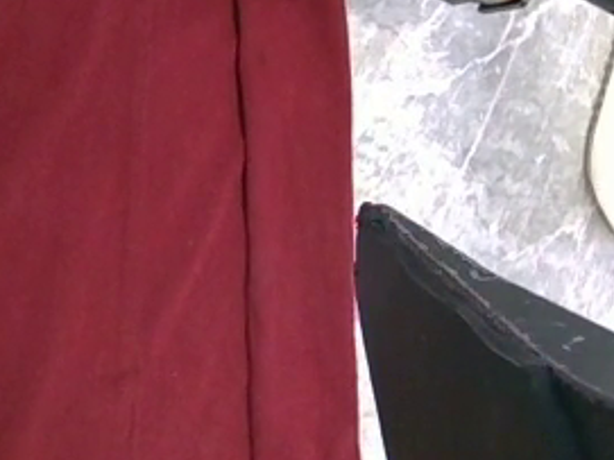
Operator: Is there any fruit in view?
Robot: No, none is visible.
Operator: Which is the more faraway one, the spot at pixel [490, 257] or the point located at [57, 16]?
Robot: spot at pixel [490, 257]
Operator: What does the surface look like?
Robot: Grey marble with white veins
Operator: Which has more distance from the camera: the spot at pixel [420, 196] or the spot at pixel [388, 379]?
Robot: spot at pixel [420, 196]
Operator: Tell me the distance between the camera and the spot at pixel [340, 66]. In mm, please.
Robot: 431
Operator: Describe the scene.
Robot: A dark red fabric with a long vertical fold or seam fills the left side of the view. To its right is a grey, white-veined marble-look surface, partly covered by a large black object at the lower right. Part of a rounded white object shows at the right edge, and a bit of something dark is at the top.
Operator: Which is the more distant of the spot at pixel [137, 386] and the spot at pixel [485, 230]?
Robot: spot at pixel [485, 230]
